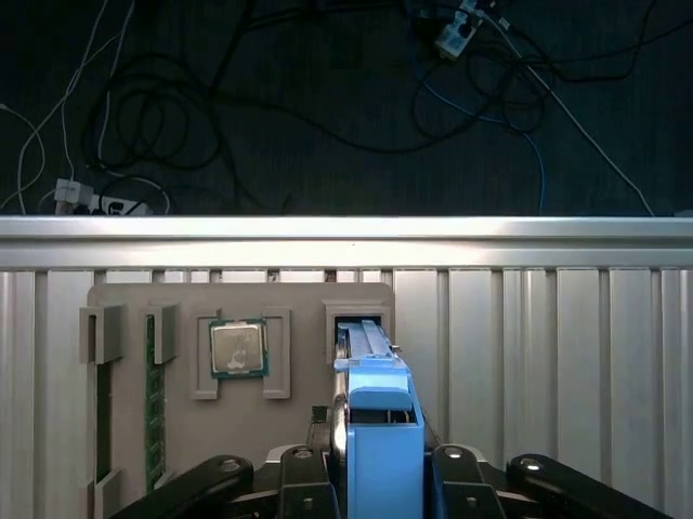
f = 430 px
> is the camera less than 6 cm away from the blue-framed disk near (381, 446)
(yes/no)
no
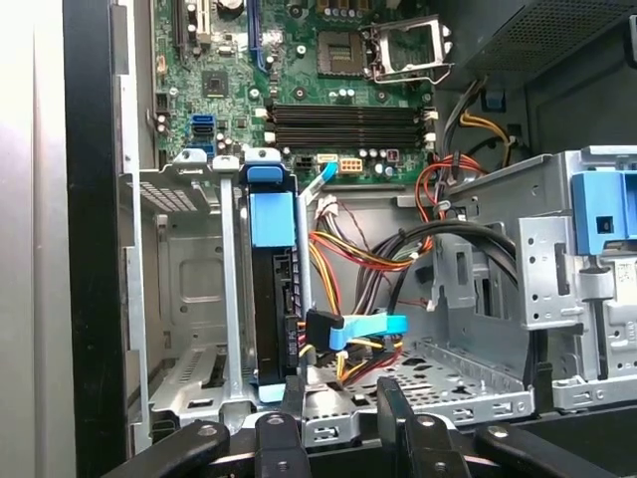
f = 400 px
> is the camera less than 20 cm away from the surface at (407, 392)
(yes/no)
no
